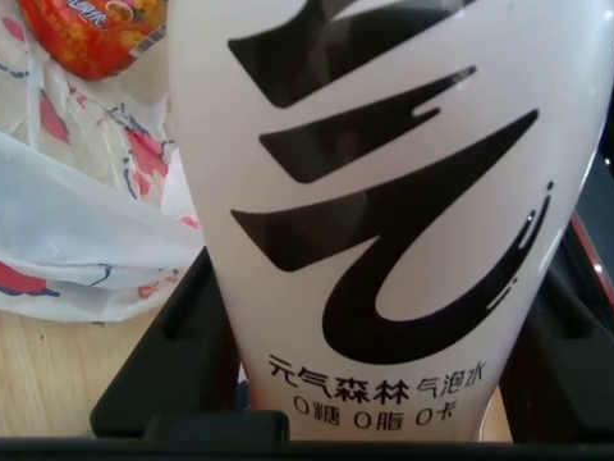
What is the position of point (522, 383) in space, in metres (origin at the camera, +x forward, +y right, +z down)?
(0.081, 0.043, 0.030)

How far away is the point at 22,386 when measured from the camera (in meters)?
0.152

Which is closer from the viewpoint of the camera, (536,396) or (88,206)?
(536,396)

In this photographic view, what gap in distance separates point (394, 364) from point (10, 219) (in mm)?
136

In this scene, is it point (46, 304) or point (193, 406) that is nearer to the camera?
point (193, 406)

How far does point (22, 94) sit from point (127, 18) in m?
0.068

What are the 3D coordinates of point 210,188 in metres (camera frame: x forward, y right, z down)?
(0.064, -0.014, -0.006)

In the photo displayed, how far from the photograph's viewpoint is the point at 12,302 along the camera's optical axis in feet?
0.488

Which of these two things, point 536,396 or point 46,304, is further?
point 46,304

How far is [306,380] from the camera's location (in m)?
0.075

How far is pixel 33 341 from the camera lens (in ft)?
0.533

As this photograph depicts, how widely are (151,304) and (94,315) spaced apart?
0.029 meters

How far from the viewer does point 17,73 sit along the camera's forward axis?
0.703 ft

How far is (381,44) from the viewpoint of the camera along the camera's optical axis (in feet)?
0.153

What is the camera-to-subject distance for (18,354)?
0.156m

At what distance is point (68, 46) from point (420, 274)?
0.258 metres

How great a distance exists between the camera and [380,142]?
5.2 centimetres

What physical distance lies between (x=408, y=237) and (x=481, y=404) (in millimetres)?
48

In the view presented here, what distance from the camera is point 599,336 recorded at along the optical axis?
76 mm

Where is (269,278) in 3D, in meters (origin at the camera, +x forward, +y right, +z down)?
(0.066, -0.006, 0.007)

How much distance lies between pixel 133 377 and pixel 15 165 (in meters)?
0.106
